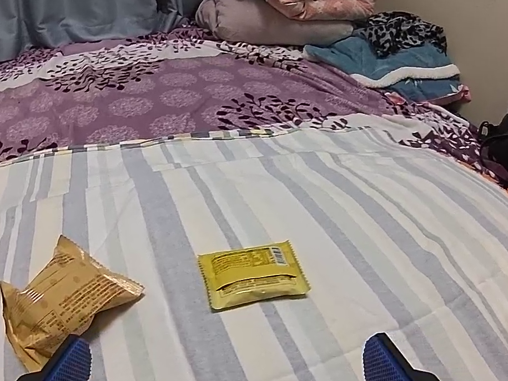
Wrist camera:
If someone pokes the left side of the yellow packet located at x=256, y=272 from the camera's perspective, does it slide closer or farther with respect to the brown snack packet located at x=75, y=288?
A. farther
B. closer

A

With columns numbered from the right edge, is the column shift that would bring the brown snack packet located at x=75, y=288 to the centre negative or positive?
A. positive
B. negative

B

